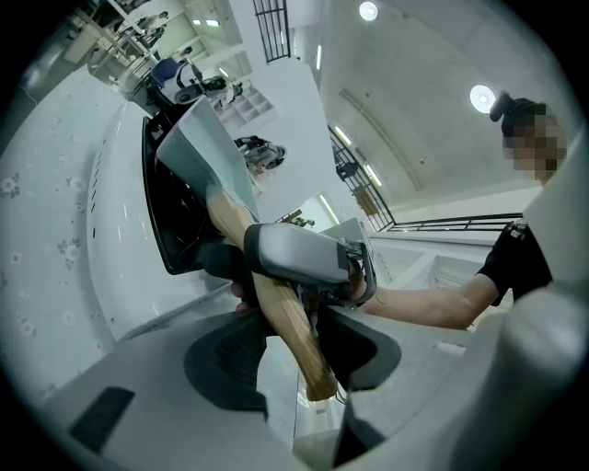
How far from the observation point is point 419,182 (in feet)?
13.814

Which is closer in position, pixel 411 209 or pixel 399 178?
pixel 411 209

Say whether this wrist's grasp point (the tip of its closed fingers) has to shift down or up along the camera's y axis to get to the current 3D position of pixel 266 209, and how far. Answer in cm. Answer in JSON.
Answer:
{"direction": "up", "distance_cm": 58.3}

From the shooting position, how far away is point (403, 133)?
11.751 feet

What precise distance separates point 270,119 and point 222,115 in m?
1.064

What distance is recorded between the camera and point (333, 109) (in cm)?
551.2

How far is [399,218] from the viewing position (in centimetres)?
500.8

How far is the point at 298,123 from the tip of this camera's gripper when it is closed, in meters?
3.293

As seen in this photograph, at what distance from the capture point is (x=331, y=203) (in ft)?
15.597

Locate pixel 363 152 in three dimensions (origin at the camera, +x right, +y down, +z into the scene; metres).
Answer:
(3.456, -4.215, 5.801)

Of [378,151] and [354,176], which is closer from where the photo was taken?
[354,176]

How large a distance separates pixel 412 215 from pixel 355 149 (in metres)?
4.186

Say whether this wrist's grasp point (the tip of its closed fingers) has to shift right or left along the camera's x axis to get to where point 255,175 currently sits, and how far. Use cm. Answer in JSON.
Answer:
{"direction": "left", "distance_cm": 71.1}

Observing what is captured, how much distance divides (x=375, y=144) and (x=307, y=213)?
4.511 metres

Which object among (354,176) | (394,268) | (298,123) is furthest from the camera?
(354,176)

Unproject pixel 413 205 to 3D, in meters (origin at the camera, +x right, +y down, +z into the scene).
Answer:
(4.295, -1.155, 4.023)

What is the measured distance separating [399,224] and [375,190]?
51.06 inches

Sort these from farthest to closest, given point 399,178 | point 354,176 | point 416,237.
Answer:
point 399,178, point 354,176, point 416,237

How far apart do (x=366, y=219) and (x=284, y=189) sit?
110.96 inches

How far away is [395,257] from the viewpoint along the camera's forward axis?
2785mm

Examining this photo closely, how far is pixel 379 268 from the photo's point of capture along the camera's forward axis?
13.073 feet

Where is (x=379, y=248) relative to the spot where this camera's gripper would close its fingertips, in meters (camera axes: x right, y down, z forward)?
(2.190, 0.231, 3.122)

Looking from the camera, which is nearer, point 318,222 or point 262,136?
point 262,136

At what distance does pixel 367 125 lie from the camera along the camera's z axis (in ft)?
15.240

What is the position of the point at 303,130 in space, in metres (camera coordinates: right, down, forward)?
(0.193, -2.166, 2.390)

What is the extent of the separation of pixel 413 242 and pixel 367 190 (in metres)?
2.454

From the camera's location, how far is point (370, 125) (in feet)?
14.876
